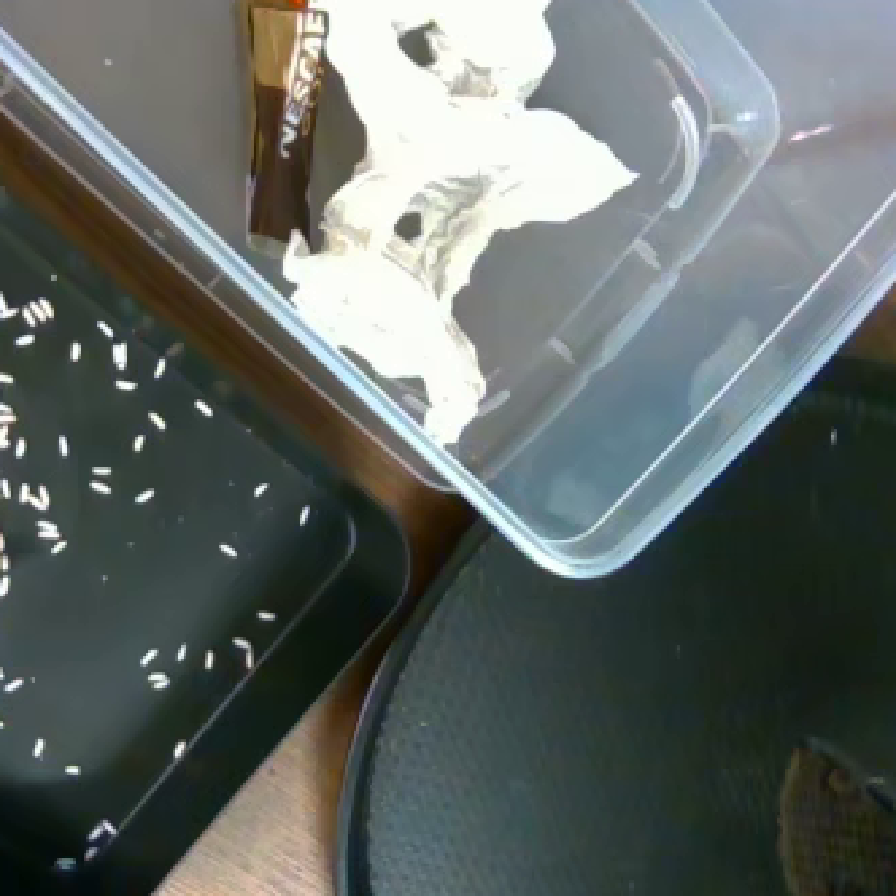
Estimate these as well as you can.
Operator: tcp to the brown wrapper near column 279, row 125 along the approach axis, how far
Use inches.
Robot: 7.9
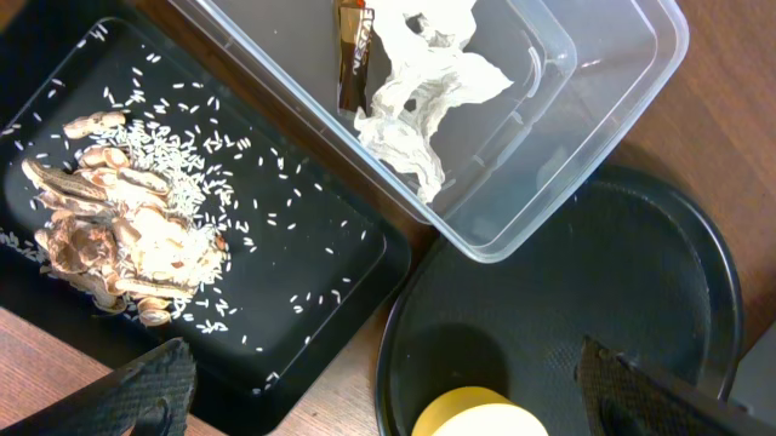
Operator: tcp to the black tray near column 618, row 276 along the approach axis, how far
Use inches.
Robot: 9.3
